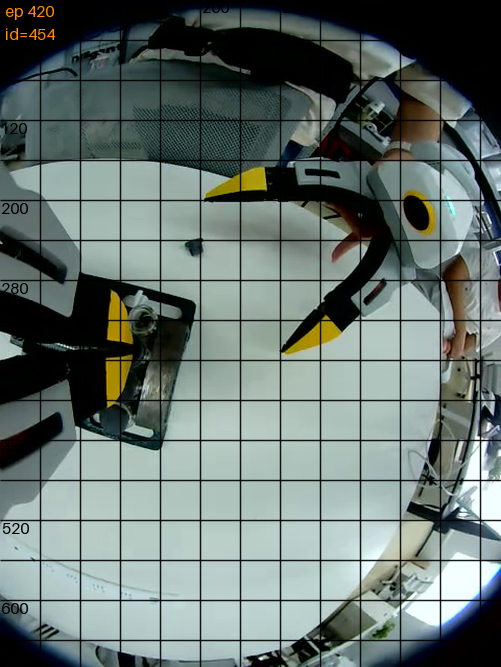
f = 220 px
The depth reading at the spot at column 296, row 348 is 171 mm.
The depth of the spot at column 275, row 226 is 234 mm.
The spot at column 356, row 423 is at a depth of 238 mm.
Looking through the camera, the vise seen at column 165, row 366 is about 145 mm away.
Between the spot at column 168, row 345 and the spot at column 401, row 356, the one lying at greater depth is the spot at column 401, row 356.
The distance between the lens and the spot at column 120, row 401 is 121 mm.
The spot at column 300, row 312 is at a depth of 228 mm.
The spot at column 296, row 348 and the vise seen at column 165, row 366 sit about 100 mm from each other.
